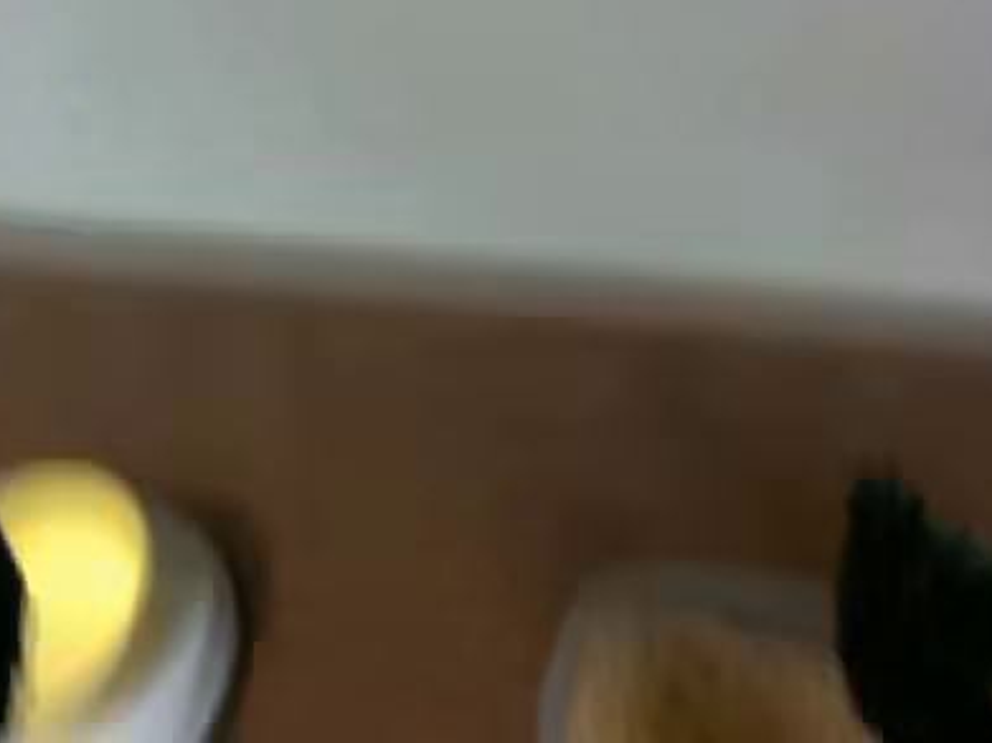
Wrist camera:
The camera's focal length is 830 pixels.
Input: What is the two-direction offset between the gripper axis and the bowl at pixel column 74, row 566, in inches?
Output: left: 6.0 inches, down: 7.9 inches
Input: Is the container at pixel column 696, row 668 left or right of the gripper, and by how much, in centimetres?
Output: right: 11.0 centimetres
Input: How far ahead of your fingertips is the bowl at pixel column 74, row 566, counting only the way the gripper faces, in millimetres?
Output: 212 millimetres
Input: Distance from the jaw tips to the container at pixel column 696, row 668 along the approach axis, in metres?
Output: 0.155 metres
